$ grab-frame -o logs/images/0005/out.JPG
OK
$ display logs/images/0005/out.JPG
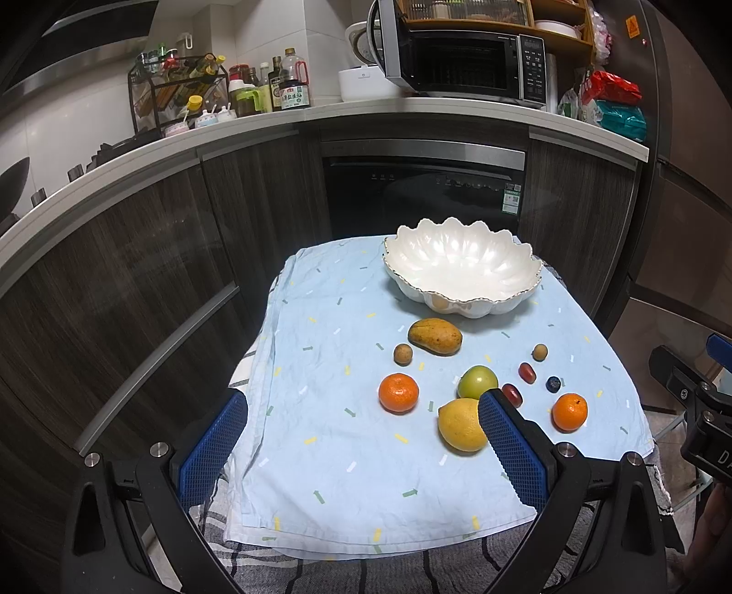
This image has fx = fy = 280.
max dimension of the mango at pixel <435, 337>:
76 millimeters
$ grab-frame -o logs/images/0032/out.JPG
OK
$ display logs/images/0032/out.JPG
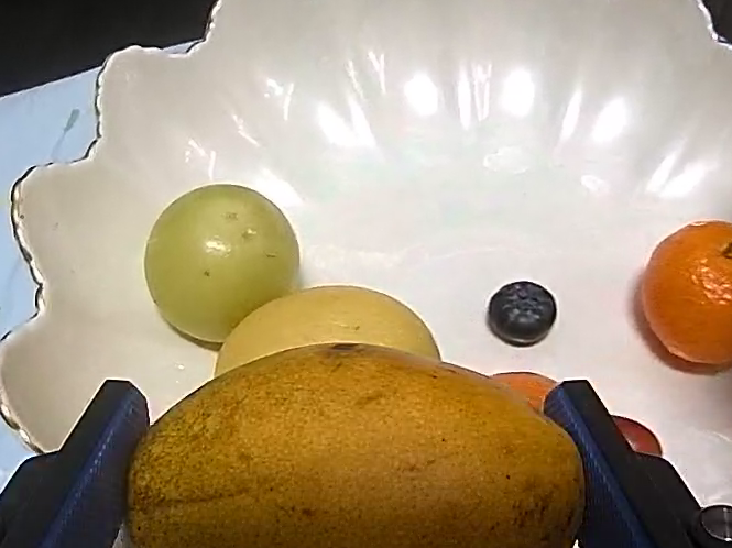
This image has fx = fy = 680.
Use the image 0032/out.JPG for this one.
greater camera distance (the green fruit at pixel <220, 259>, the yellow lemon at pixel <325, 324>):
the green fruit
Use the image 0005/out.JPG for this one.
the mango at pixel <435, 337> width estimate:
47 millimeters
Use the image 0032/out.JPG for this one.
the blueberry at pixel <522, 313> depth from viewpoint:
209 millimeters
